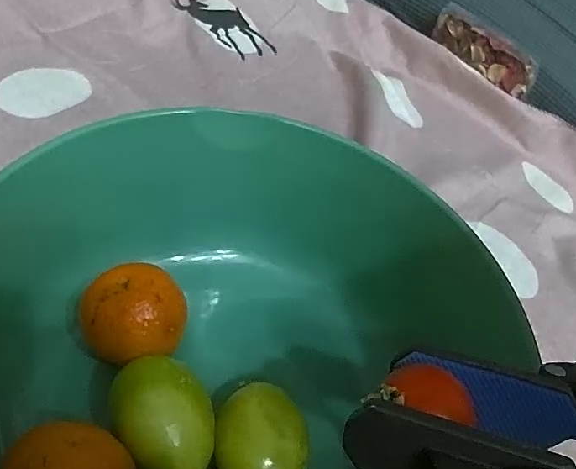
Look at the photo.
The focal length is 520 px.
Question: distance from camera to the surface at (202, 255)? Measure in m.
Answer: 0.237m

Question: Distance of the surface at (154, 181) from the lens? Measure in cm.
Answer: 21.3cm

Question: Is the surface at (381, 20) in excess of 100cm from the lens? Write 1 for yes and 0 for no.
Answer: 0

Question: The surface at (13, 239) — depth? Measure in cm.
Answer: 16.8cm

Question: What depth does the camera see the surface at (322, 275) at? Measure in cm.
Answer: 24.7cm

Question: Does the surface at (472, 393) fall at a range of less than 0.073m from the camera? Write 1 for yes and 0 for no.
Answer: 0

